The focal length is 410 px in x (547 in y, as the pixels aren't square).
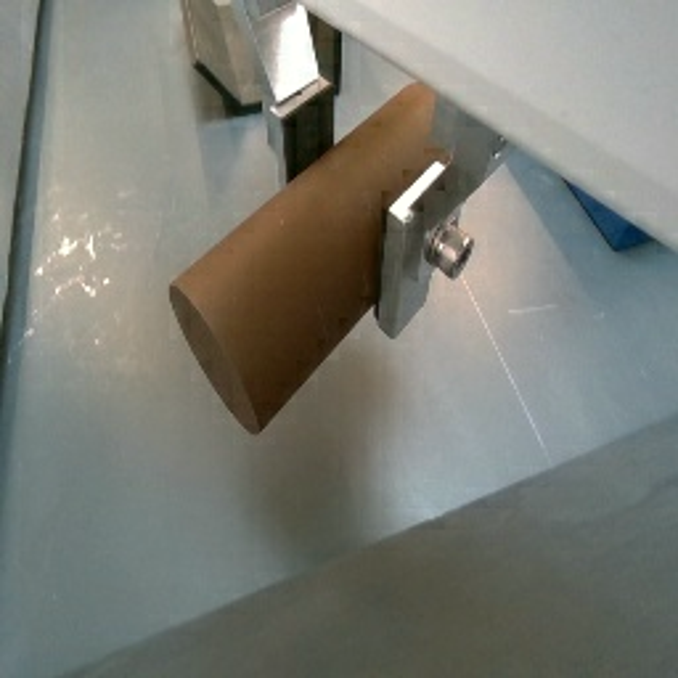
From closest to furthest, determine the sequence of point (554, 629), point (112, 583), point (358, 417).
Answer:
point (554, 629)
point (112, 583)
point (358, 417)

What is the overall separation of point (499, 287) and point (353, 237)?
0.480ft

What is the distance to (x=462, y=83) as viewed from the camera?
2.82 inches

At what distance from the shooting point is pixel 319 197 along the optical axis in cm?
12.8

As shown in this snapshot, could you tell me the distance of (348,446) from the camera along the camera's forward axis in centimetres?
19.7

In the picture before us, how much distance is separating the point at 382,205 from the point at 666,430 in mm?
166

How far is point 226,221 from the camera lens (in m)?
0.261

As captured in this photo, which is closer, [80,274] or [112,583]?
[112,583]

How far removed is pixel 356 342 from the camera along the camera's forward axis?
0.731 ft

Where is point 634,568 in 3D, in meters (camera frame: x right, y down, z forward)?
(0.093, 0.053, 0.126)

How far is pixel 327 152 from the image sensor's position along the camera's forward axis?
14.4cm

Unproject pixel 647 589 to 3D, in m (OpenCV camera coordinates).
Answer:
(0.091, 0.054, 0.118)

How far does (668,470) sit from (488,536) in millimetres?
78

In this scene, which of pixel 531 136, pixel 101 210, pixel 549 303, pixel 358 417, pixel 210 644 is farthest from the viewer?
pixel 101 210

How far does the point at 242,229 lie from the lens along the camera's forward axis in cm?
12.6

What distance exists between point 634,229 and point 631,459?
0.407ft

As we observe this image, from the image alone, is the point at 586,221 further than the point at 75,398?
Yes

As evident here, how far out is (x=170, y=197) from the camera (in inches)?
10.58

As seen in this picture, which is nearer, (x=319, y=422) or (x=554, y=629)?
(x=554, y=629)

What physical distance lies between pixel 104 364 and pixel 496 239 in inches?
9.16

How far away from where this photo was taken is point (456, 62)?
0.070m

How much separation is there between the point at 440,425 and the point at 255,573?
10.0cm

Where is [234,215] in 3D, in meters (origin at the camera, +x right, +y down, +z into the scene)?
(-0.062, -0.059, 0.263)
